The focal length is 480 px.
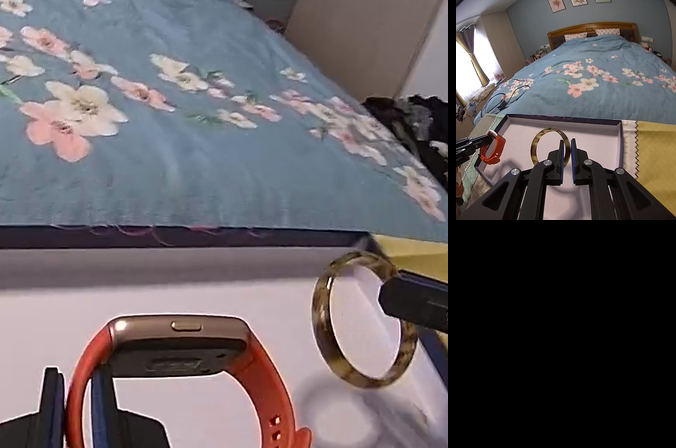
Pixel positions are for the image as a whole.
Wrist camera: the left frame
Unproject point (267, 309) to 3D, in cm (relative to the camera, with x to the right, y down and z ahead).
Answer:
(2.6, 4.8, 27.2)

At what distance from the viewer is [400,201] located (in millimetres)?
715

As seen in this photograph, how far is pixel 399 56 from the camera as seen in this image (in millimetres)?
1962

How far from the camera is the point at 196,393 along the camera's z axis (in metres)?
0.209

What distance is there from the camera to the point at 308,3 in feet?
8.008

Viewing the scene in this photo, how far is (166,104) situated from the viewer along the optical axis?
2.078ft

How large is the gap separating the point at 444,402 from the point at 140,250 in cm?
20.9

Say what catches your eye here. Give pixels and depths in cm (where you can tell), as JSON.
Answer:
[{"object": "bangle", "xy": [328, 334]}, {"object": "orange smartwatch", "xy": [177, 357], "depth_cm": 14.2}]

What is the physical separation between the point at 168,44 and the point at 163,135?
44.5cm

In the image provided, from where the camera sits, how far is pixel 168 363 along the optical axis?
5.62 inches

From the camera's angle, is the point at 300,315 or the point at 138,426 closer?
the point at 138,426

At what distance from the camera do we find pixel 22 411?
16.5cm

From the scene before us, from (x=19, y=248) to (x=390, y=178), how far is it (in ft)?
2.273

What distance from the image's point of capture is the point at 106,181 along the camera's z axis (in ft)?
1.373

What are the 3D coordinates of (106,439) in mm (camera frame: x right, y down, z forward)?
(-22, 44, 87)

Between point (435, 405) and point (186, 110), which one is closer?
point (435, 405)

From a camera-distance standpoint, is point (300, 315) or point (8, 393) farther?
point (300, 315)

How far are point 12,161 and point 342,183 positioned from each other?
44.6 cm
